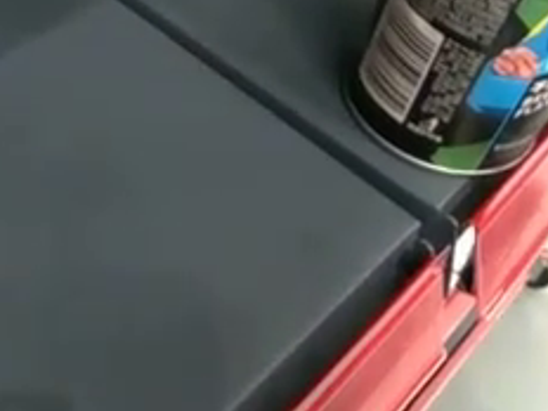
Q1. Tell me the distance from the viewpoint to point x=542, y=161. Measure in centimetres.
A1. 27.7 centimetres

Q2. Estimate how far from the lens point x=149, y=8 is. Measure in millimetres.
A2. 287 millimetres

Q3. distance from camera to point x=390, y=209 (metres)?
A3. 0.244 metres

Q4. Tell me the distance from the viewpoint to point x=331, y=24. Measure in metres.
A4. 0.300 metres

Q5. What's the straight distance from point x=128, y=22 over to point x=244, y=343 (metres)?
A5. 0.134 metres

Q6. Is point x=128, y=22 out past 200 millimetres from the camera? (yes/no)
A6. Yes

